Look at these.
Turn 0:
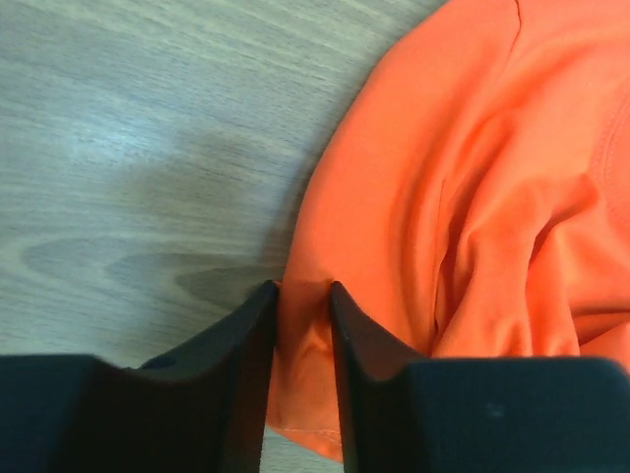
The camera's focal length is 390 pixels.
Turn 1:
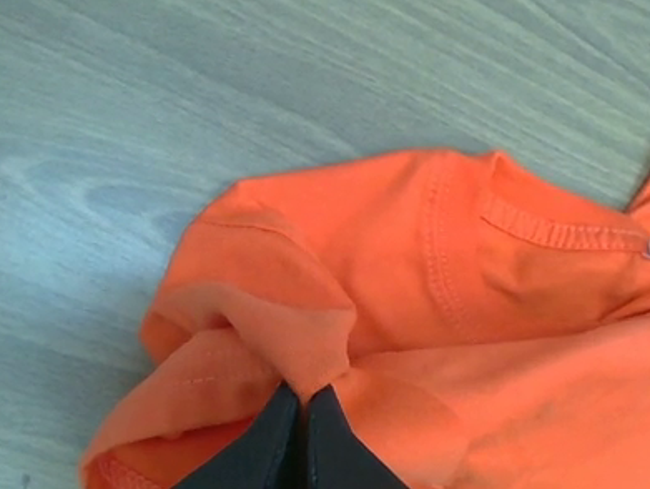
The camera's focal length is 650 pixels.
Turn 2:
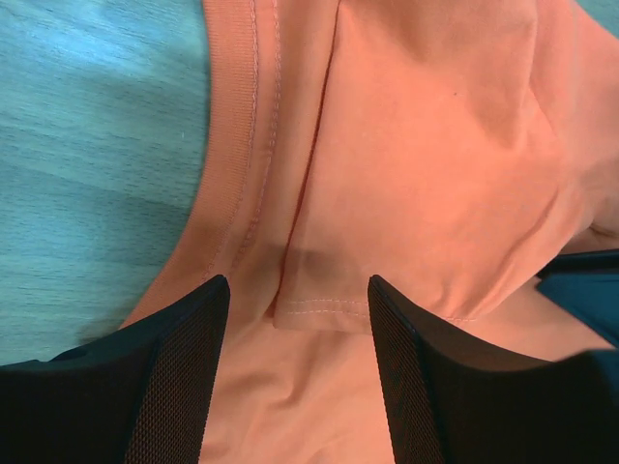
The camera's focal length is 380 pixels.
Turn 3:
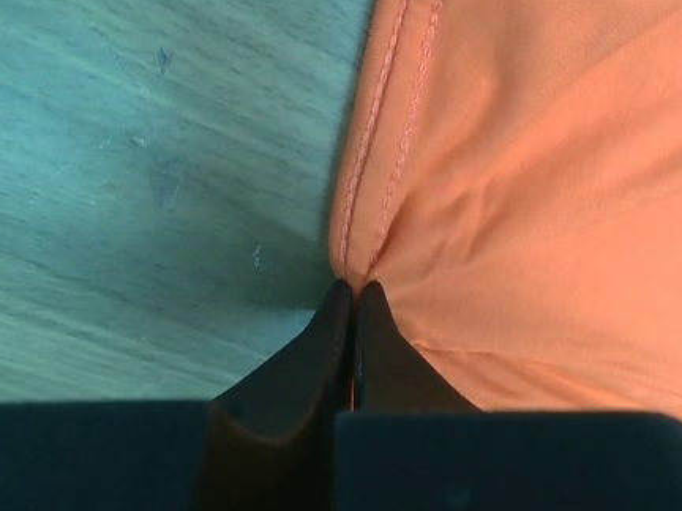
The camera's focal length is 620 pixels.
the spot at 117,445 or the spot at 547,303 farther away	The spot at 547,303.
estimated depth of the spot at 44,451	3.4 cm.
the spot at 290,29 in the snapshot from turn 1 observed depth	27.2 cm.
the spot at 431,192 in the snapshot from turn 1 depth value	27.3 cm.
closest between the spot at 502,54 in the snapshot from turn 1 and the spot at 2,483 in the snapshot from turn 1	The spot at 2,483 in the snapshot from turn 1.
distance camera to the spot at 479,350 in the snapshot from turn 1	26.8 cm.
